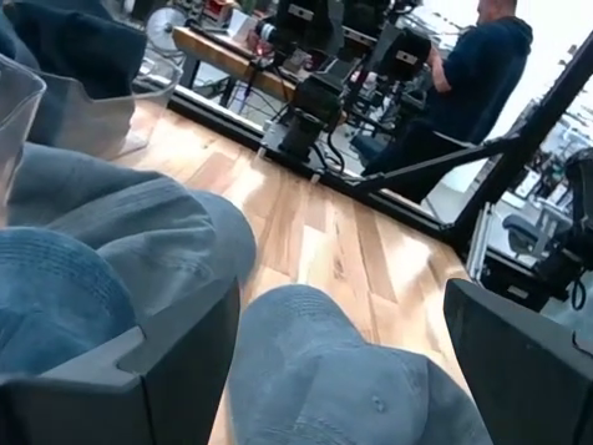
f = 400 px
Would you say the dark blue hat seen at x=14, y=299 is less than 10 inches from the gripper's fingertips?
A) Yes B) No

A

